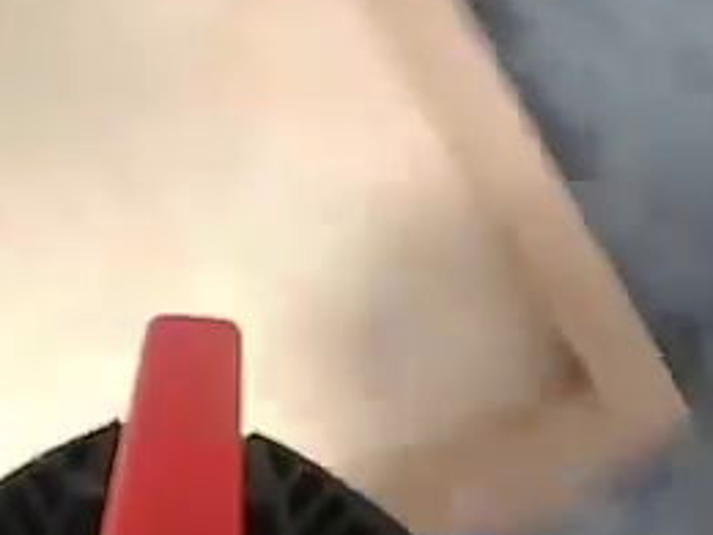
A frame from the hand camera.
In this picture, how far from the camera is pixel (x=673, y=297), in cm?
17 cm
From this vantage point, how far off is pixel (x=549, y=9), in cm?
16 cm
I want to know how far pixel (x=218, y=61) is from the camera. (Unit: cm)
15 cm
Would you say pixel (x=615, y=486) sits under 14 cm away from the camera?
no
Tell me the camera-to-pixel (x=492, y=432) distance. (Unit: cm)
17 cm
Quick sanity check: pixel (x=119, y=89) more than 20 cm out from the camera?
no
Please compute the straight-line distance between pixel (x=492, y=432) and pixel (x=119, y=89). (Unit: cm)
7 cm
